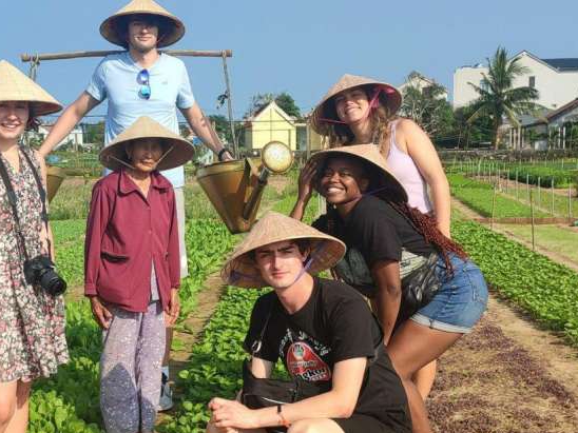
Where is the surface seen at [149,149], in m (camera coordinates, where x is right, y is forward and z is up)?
(-0.65, 4.36, 0.32)

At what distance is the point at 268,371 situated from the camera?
12.1 ft

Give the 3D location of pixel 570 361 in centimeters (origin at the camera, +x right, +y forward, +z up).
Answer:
(196, 689, -103)

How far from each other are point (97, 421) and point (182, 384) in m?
1.06

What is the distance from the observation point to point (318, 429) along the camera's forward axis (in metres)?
3.34

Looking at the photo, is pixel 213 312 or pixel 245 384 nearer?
pixel 245 384

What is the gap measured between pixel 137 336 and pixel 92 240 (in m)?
0.54

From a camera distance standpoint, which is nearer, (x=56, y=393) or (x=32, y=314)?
(x=32, y=314)

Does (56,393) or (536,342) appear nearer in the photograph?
(56,393)

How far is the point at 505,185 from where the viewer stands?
34.6 metres

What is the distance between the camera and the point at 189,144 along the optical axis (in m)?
4.43

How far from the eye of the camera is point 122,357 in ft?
14.6

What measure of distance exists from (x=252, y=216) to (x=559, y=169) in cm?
3567

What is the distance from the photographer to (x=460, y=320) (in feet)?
13.1

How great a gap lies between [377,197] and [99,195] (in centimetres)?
130

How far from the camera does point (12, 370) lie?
3.49 m

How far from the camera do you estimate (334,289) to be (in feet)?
11.5

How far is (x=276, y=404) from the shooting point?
352 cm

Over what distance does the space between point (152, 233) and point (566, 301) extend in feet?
18.1

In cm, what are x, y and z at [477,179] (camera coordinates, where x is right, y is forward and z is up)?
(712, 3739, 139)

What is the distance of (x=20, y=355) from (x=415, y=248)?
1660 mm

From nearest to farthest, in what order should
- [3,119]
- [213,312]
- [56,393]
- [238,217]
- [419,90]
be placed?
[3,119] < [56,393] < [238,217] < [213,312] < [419,90]

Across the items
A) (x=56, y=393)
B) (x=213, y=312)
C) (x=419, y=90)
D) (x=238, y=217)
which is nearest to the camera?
(x=56, y=393)
